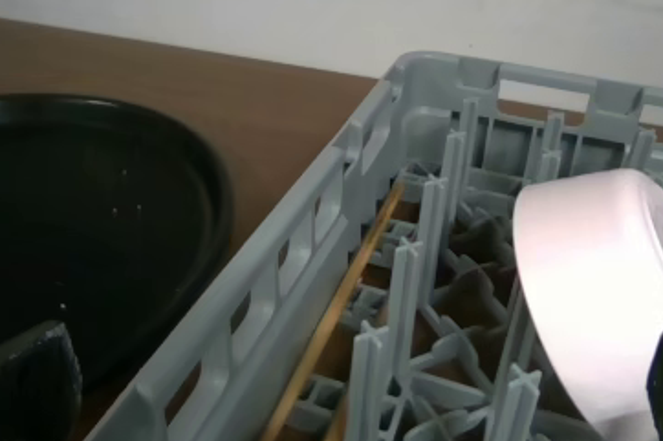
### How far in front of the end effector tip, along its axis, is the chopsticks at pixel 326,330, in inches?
6.0 inches

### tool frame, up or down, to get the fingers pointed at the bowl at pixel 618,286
down

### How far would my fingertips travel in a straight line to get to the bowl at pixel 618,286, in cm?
14.8 centimetres

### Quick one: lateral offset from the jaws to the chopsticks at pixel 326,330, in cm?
1.5 centimetres left

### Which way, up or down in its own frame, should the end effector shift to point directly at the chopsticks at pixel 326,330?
down

